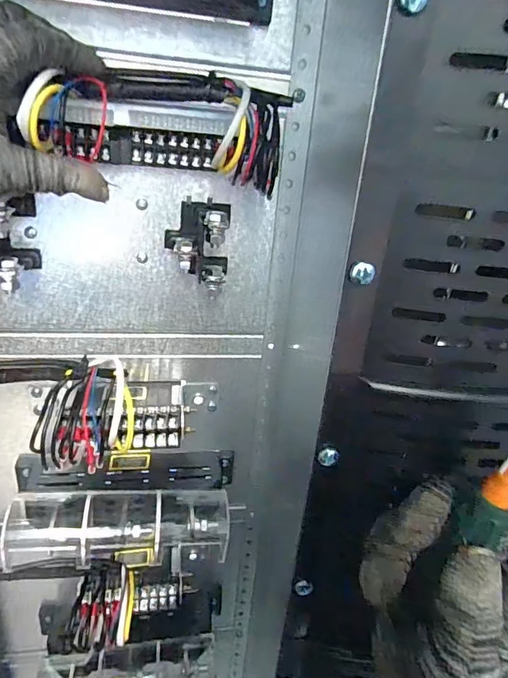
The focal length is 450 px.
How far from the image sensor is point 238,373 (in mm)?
418

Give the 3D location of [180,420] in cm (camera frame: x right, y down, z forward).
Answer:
(-6.0, 6.6, 36.9)

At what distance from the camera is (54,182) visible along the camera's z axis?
0.265 meters

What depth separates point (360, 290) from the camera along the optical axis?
205mm

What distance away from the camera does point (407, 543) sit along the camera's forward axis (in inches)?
7.99

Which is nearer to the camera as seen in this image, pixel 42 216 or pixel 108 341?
pixel 42 216

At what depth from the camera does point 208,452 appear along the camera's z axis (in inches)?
17.55

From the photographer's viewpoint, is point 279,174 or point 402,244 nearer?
point 402,244

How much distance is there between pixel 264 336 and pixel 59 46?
25.1 cm

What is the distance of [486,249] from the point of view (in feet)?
0.634

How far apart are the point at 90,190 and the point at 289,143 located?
0.507ft

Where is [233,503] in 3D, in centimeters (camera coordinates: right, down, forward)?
(-2.1, 17.3, 47.6)

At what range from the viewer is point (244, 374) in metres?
0.419

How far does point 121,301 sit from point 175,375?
85mm

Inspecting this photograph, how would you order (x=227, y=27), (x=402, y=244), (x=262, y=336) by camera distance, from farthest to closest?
(x=262, y=336) > (x=227, y=27) > (x=402, y=244)

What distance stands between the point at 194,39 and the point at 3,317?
24.9 centimetres

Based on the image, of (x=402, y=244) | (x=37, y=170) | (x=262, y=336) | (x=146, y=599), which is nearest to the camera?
(x=402, y=244)

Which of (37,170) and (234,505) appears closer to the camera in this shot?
(37,170)

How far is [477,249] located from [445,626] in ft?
0.512

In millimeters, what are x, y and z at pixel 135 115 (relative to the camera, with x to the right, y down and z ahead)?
(-83, -157, 316)

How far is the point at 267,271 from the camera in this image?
1.248 feet

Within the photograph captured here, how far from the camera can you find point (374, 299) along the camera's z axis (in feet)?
0.676

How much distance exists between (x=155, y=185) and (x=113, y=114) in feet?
0.175
